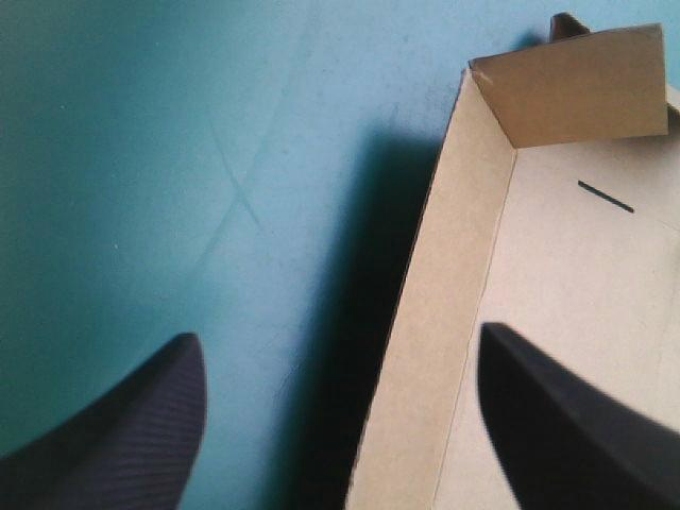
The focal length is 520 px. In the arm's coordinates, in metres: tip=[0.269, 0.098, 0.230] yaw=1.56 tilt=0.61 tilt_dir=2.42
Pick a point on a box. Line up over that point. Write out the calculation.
Box: pixel (548, 238)
Where the gripper would land: (207, 320)
Error right in the picture ≈ 0.229 m
Error up in the picture ≈ 0.041 m
Picture right, in the arm's axes = (cos(yaw), sin(yaw)) = (cos(1.56), sin(1.56)) = (0.011, 1.000)
Picture up, in the arm's axes = (-sin(yaw), cos(yaw)) = (-1.000, 0.011)
Move = error right × picture right + error up × picture up = 0.229 × (0.011, 1.000) + 0.041 × (-1.000, 0.011) = (-0.038, 0.229) m
Target = tip + move = (0.269, 0.098) + (-0.038, 0.229) = (0.231, 0.327) m
Distance to move = √((-0.038)² + 0.229²) = 0.232 m
Lined up before the move (within 0.02 m)? 0.232 ≥ 0.02, so no
